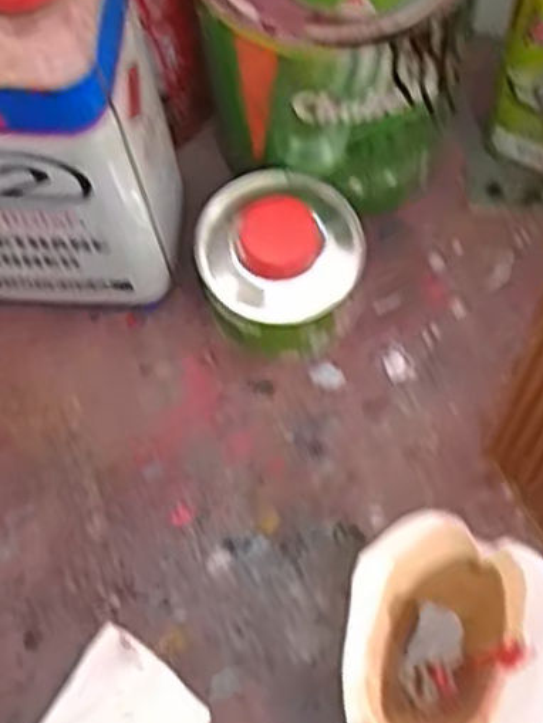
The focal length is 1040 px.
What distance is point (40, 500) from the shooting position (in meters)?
0.645

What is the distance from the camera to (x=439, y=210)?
0.699 meters

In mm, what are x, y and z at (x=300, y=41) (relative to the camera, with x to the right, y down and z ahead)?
(15, -166, 533)

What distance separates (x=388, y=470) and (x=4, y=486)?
237 millimetres

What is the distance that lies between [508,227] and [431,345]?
0.333 feet

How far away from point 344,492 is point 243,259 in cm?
15.5

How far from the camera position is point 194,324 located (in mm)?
675

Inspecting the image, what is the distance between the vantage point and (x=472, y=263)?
2.278ft

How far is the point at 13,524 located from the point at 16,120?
270 millimetres

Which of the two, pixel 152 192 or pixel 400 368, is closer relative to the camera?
pixel 152 192

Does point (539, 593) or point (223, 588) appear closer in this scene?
point (539, 593)

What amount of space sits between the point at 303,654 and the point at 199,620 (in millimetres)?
63

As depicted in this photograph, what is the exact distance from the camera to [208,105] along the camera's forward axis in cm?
71.7

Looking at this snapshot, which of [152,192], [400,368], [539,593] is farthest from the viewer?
[400,368]

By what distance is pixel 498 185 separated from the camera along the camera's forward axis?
2.331ft

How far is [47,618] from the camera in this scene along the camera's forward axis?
62.0cm

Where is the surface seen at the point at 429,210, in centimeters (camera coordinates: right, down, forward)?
(10.7, -10.2, 69.7)

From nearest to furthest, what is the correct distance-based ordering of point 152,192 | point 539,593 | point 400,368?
point 539,593 < point 152,192 < point 400,368

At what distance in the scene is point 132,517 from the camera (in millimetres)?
636

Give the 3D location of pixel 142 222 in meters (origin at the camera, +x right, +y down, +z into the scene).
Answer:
(-0.075, -0.082, 0.611)

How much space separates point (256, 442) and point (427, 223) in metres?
0.188

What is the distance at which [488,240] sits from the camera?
0.700 m
